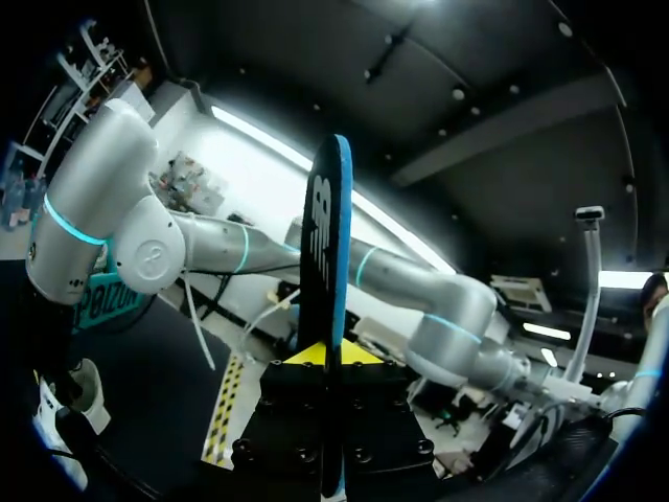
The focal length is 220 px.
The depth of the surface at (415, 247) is 11.3ft.
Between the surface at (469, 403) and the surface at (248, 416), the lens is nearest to the surface at (248, 416).
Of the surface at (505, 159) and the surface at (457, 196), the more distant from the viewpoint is the surface at (457, 196).
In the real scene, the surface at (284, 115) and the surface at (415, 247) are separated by 9.6ft, point to point.
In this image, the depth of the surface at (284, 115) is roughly 9.1ft.
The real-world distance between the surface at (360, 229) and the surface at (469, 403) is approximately 12.0ft.
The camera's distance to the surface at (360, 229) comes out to 11.2ft.
